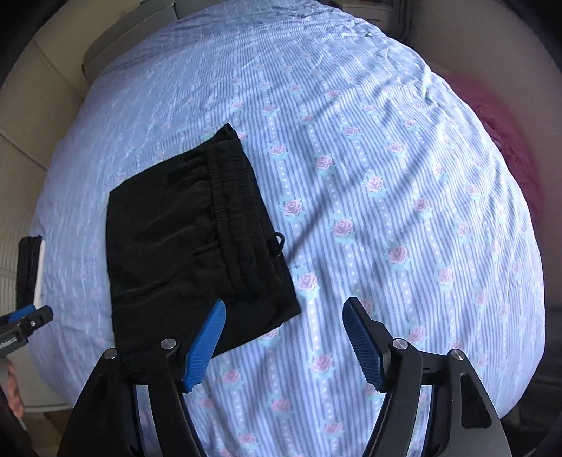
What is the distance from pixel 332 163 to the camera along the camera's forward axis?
0.25 m

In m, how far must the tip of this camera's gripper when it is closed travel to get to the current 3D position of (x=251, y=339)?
0.10

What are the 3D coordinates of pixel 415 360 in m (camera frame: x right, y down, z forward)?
(0.048, 0.044, 0.060)

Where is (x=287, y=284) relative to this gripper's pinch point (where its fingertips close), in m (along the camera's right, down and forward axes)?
(0.002, 0.005, 0.084)

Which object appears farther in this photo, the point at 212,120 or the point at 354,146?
the point at 212,120

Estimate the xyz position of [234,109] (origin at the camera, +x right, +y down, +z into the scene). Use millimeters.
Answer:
(-82, -221, 306)

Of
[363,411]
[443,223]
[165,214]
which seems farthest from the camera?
[165,214]

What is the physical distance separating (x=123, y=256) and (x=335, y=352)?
0.30 m

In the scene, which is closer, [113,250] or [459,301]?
[459,301]

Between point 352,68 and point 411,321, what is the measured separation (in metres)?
0.43

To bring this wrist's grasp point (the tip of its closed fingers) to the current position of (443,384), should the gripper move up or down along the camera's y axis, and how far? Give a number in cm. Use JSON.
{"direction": "down", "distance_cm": 1.8}

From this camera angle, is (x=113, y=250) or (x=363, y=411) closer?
(x=363, y=411)

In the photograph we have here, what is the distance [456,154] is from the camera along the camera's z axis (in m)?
0.22

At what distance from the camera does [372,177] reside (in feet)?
0.77

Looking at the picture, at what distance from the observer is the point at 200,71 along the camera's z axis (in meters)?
0.39

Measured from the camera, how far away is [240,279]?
0.670 feet

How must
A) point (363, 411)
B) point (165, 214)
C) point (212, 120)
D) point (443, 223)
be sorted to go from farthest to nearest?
point (212, 120) → point (165, 214) → point (443, 223) → point (363, 411)

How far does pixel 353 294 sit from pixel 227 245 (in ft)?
0.44

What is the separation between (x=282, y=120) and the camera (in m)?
0.28

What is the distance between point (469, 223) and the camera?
0.20 metres

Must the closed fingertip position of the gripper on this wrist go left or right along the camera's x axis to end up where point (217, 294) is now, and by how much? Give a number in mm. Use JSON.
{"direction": "left", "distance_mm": 68}

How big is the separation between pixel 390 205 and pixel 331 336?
154 millimetres

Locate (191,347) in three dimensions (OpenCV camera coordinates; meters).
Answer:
(-0.037, 0.043, 0.075)

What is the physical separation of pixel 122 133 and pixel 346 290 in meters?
0.58

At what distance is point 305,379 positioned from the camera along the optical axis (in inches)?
7.41

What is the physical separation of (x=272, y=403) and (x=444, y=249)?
0.25 metres

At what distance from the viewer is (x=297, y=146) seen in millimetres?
265
